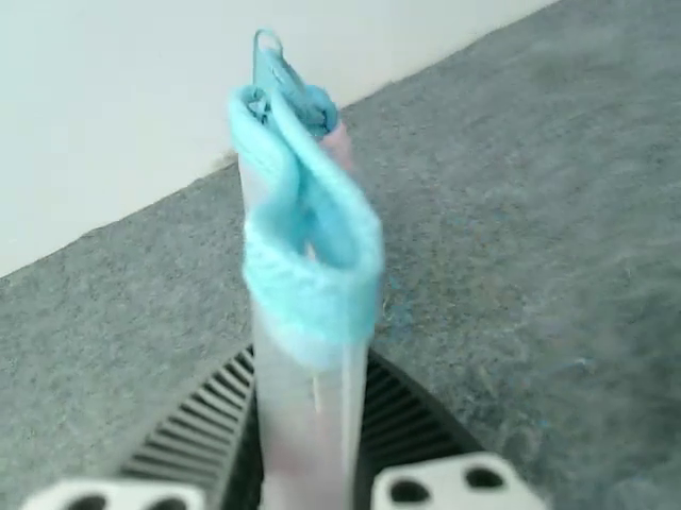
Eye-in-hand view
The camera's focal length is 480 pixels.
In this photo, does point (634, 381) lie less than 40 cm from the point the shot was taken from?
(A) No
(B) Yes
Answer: (B)
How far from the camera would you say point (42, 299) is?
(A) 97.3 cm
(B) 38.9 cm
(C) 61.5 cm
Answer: (B)
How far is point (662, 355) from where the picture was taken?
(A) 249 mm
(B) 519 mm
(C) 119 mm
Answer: (A)
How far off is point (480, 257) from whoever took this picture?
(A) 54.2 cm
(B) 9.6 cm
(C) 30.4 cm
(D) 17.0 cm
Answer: (C)
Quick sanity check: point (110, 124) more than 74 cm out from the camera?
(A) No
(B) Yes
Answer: (A)
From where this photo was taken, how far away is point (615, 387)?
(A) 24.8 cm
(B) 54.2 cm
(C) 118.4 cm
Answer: (A)
